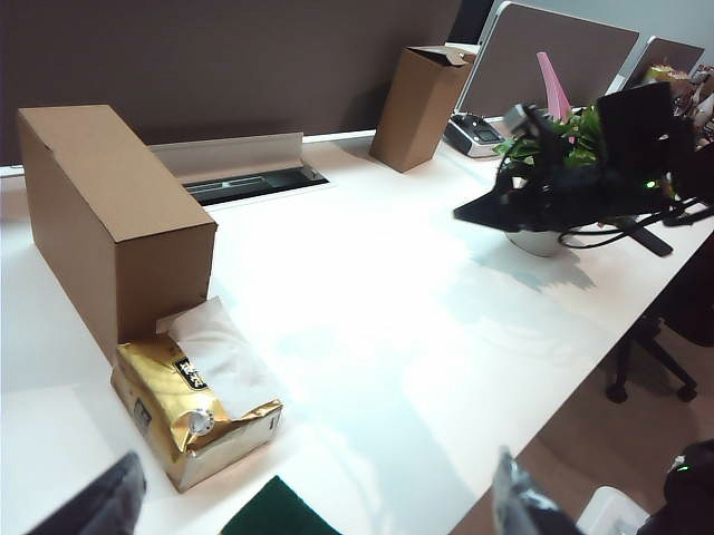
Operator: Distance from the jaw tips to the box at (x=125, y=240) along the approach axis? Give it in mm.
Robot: 306 millimeters along the approach axis.
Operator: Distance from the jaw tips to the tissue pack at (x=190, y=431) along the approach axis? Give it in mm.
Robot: 240 millimeters along the approach axis.
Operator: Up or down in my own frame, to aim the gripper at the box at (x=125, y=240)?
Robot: It's down in the gripper's frame.
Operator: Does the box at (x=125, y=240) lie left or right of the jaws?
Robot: I'd say left.
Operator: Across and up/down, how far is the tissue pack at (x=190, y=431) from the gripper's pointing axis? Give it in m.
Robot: Go 0.140 meters left and 0.246 meters down.
